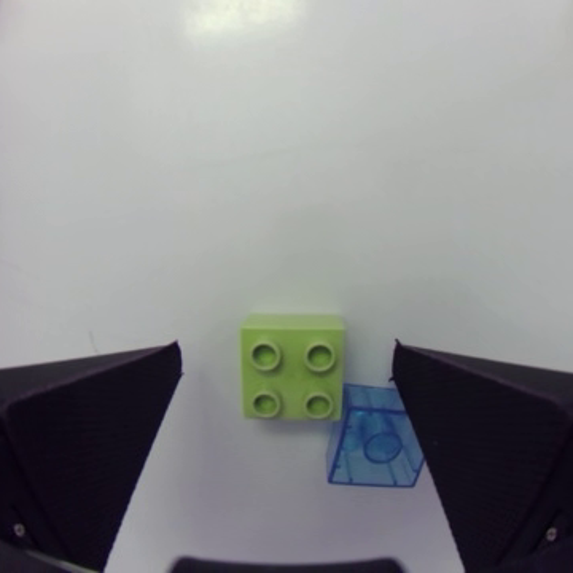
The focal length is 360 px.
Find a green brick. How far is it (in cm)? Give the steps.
Pixel: (292, 343)
Opposite edges: (243, 366), (343, 368)
Apparent span = sqrt((343 - 243)^2 + (368 - 366)^2) = 100 px
Actual span ≈ 3.0 cm
Distance = focal length * actual span / apparent span = 360 * 3.0 / 100 = 10.8 cm
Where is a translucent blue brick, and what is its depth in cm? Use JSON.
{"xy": [373, 456], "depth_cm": 10.3}
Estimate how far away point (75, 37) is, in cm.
12.1
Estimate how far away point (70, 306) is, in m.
0.13
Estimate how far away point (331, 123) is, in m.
0.12
